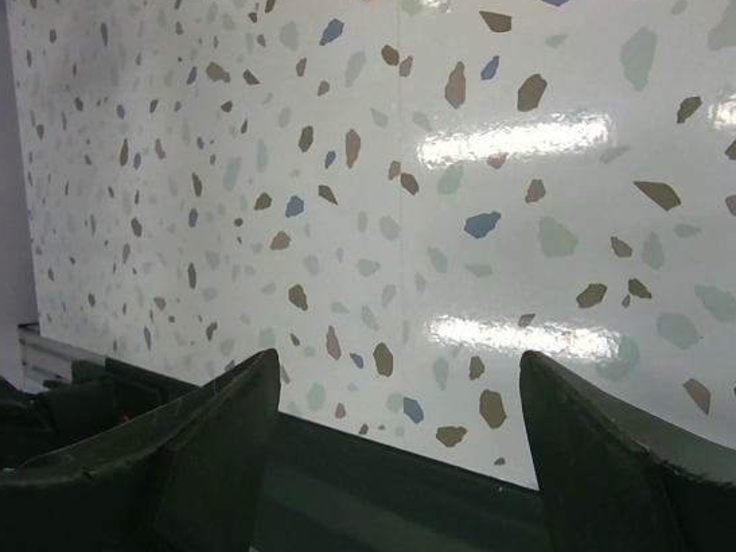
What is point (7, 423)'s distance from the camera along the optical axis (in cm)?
42.2

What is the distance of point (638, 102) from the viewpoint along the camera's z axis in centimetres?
19.7

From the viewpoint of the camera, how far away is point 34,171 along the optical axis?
25.50 inches

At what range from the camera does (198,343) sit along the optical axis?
0.43m

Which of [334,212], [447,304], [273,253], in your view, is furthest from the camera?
[273,253]

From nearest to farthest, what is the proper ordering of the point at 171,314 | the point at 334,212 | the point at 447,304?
the point at 447,304, the point at 334,212, the point at 171,314

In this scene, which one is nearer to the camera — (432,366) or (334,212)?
(432,366)

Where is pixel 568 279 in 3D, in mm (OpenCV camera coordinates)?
(85, 1, 219)

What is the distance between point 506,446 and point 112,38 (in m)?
0.47

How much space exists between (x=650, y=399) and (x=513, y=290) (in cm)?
7.3

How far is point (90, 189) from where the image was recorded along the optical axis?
0.54 m

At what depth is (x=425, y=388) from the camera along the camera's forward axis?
276mm

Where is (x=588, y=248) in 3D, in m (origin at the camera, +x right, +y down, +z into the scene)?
(0.091, -0.011, 0.213)

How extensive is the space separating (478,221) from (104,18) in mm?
425

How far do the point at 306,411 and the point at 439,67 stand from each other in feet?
0.72

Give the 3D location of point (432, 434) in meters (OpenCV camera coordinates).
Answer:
(0.034, 0.084, 0.274)

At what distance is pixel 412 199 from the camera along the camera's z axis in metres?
0.27

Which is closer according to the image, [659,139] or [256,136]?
[659,139]

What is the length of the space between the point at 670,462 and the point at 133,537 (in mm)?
73

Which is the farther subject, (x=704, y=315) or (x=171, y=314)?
(x=171, y=314)

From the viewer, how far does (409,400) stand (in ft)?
0.93

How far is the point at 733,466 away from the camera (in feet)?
0.21

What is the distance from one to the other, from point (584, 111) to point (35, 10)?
62.3 cm
